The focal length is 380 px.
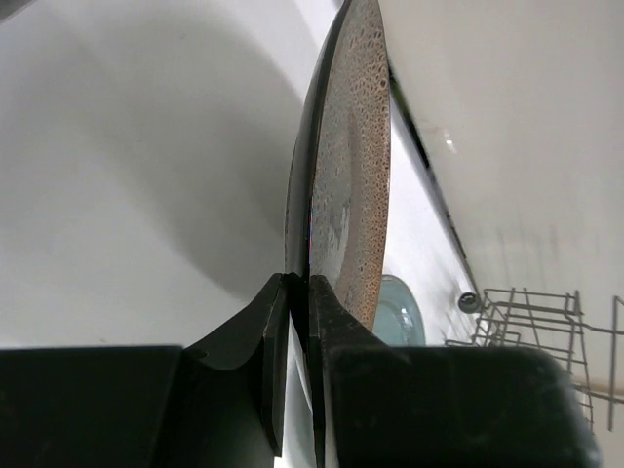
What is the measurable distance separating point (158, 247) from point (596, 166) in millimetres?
494

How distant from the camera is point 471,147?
496mm

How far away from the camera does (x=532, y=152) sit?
468 mm

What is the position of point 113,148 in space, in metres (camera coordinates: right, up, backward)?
(-0.108, 0.049, -0.203)

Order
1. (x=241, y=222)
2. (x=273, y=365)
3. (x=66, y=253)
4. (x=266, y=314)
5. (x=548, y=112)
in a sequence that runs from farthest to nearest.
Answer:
(x=548, y=112) → (x=241, y=222) → (x=66, y=253) → (x=266, y=314) → (x=273, y=365)

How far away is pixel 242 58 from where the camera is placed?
27.0cm

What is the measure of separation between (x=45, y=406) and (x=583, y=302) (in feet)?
2.703

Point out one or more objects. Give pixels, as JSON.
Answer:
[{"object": "plate", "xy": [347, 175]}]

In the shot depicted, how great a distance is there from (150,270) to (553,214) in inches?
21.28

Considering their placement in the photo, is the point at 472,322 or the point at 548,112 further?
the point at 472,322

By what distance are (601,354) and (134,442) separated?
39.94 inches

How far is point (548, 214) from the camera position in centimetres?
53.9

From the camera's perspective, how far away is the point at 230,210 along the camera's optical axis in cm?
25.9

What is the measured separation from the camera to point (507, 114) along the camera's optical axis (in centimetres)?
44.0

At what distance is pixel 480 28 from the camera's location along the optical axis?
376mm

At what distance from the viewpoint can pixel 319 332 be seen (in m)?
0.087

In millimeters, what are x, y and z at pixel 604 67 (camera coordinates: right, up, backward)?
(279, 166, -364)

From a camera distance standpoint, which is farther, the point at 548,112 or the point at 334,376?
the point at 548,112
